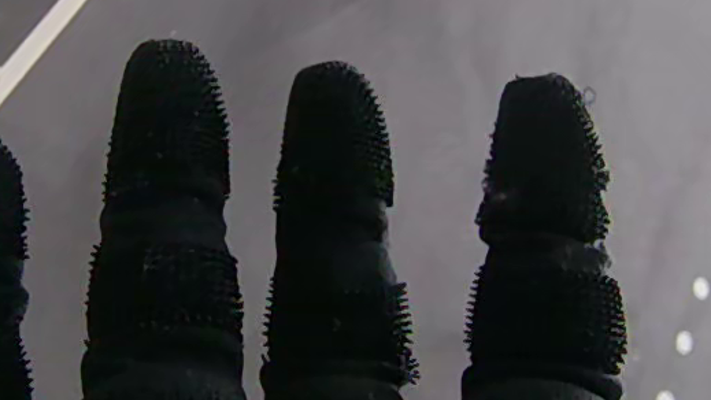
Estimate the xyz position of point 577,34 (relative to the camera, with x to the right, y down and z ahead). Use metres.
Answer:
(0.194, -0.146, 0.654)

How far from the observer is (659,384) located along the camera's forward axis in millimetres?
707

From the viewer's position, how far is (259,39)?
504mm

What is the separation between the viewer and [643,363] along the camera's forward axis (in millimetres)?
696

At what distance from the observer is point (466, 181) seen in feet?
1.96

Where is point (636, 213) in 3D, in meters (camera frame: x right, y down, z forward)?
(0.251, 0.009, 0.693)

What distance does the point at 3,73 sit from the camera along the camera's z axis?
420 millimetres

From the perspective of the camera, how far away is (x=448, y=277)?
592mm

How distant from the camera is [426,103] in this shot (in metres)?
0.58

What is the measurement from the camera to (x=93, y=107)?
1.481ft

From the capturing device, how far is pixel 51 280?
44.5 centimetres

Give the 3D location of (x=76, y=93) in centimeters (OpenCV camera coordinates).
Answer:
(-17.0, -6.5, 44.5)
